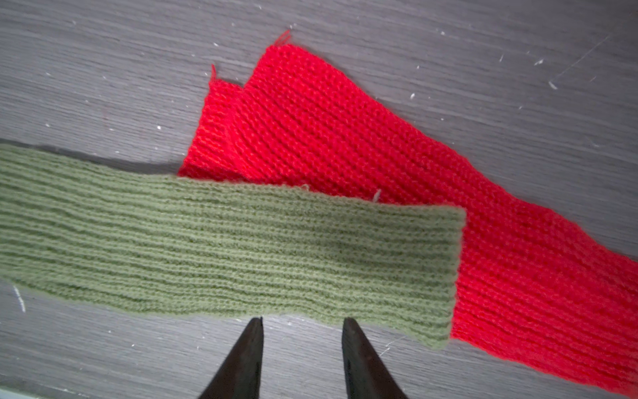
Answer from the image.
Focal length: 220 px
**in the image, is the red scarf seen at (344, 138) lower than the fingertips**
no

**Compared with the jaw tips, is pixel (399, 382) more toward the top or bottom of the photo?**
bottom

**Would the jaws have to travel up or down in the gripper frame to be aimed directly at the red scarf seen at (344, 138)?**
up

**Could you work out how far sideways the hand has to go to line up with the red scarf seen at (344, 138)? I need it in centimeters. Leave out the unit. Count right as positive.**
2.1

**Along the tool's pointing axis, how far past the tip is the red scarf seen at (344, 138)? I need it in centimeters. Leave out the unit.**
8.5

